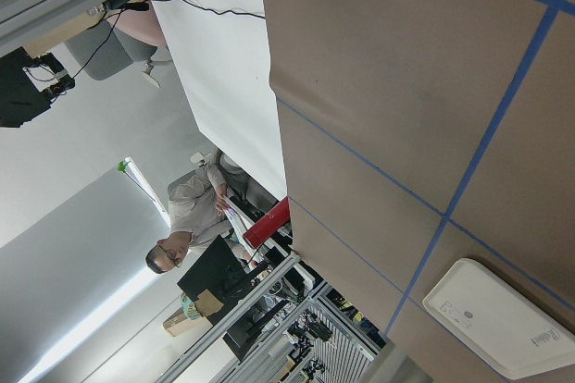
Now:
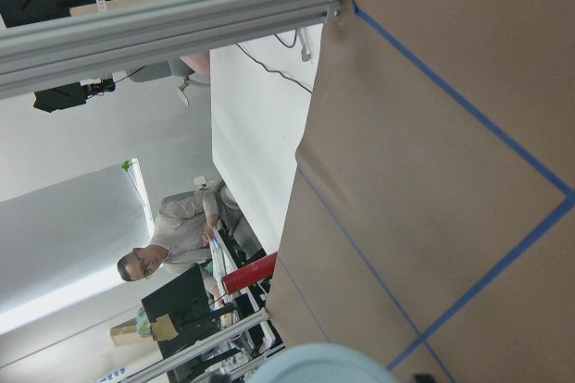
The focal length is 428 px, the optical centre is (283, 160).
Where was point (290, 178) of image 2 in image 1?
[274, 113]
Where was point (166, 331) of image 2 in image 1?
[211, 305]
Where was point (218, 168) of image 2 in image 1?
[210, 138]
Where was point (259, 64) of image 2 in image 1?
[208, 10]
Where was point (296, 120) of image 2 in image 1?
[263, 54]
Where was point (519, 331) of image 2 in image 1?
[537, 171]
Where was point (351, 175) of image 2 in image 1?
[329, 81]
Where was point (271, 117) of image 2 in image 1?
[238, 61]
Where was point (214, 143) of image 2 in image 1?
[194, 112]
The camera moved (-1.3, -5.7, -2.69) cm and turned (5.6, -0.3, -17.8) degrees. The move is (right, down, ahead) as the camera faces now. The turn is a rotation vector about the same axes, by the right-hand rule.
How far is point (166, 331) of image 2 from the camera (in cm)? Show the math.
Same point in image 1: (211, 305)
Lens distortion: small
Corrected for the turn = (211, 305) rotated by (-5.6, 0.3, 17.8) degrees = (162, 322)
Shift in y = 322 - 331 = -9 px, too small to triangulate
Depth ≈ 219.2 cm
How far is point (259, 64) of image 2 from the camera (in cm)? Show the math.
Same point in image 1: (208, 10)
Lens distortion: small
Corrected for the turn = (208, 10) rotated by (-5.6, 0.3, 17.8) degrees = (254, 40)
Shift in y = 40 - 64 = -24 px
Pixels from centre = 40 - 160 = -120 px
Depth = (focal length · move down - pixels from centre · move ahead) / shift = (428 · (-5.7) - (-120) · (-2.69)) / (-24) = (-2439.6 - 322.8) / (-24) = -2762.4 / (-24) = 115.1 cm
